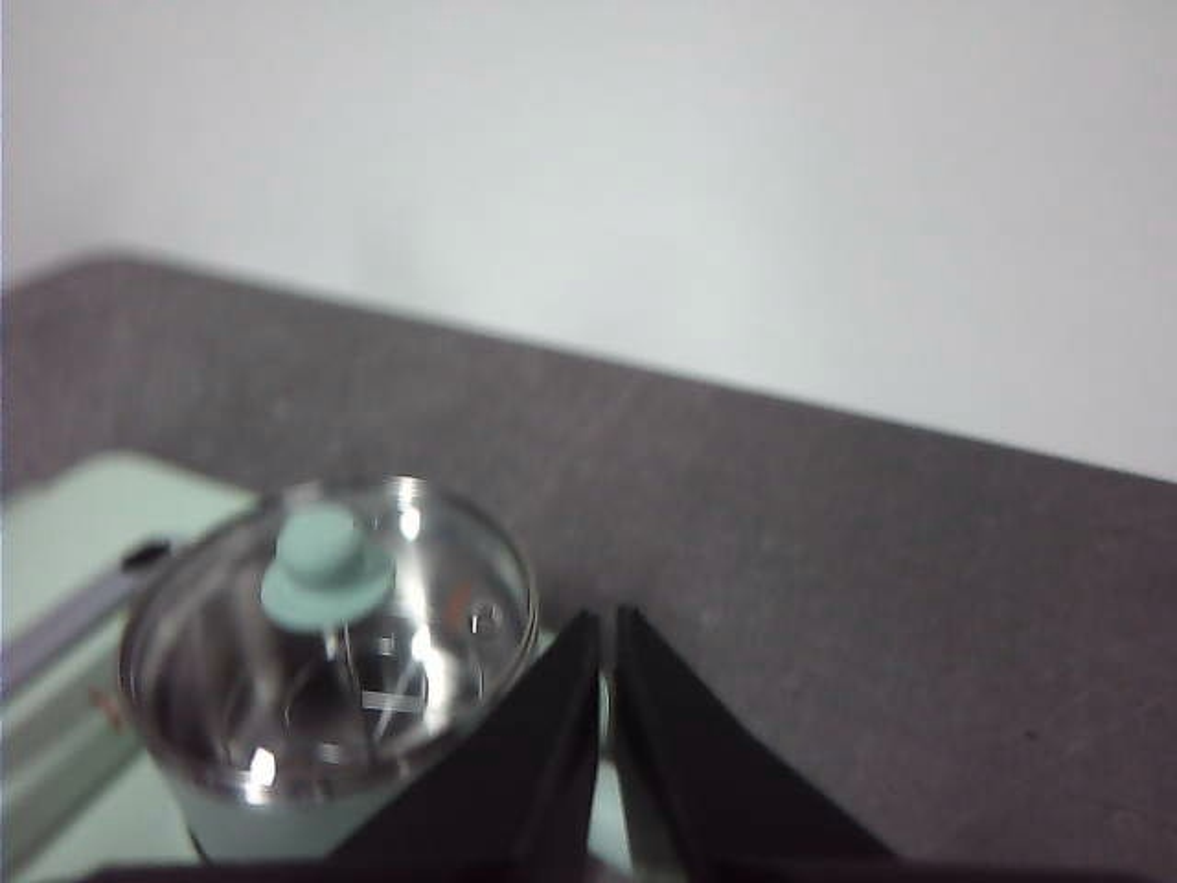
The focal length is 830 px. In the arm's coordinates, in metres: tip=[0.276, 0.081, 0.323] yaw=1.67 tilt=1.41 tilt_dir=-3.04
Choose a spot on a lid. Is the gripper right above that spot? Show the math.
Lid: pixel (308, 653)
Where the gripper would land: below the picture
Offset right in the picture ≈ -0.130 m
Offset up in the picture ≈ 0.172 m
Picture right, in the arm's axes = (cos(yaw), sin(yaw)) = (cos(1.67), sin(1.67)) = (-0.099, 0.995)
Picture up, in the arm's axes = (-sin(yaw), cos(yaw)) = (-0.995, -0.099)
Move = offset right × picture right + offset up × picture up = -0.130 × (-0.099, 0.995) + 0.172 × (-0.995, -0.099) = (-0.158, -0.146) m
New position = tip + move = (0.276, 0.081) + (-0.158, -0.146) = (0.118, -0.065) m
Length of the move = √((-0.158)² + (-0.146)²) = 0.215 m
Lined up (within 0.02 m)? 0.215 ≥ 0.02, so no
